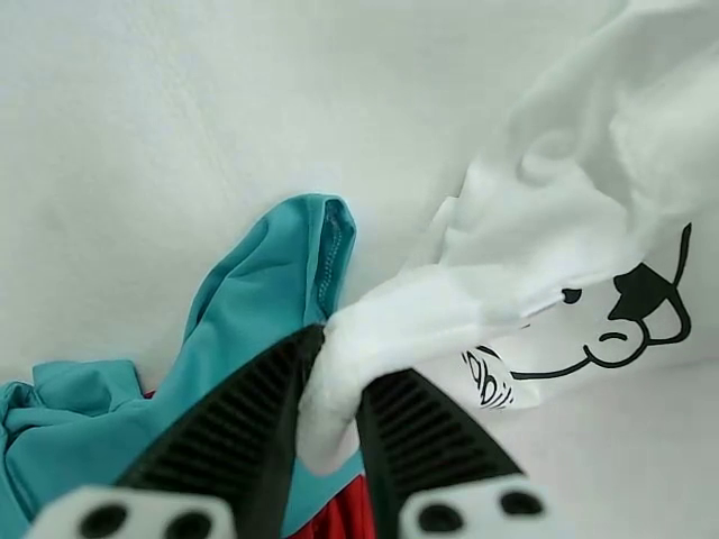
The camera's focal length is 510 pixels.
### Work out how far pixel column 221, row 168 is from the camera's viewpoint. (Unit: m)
0.282 m

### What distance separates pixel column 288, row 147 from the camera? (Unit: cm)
27.3 cm

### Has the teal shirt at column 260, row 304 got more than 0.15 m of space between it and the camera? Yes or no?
yes

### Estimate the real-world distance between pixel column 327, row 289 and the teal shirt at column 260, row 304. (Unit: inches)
1.5 in

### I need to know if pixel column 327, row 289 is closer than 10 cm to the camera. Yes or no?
no

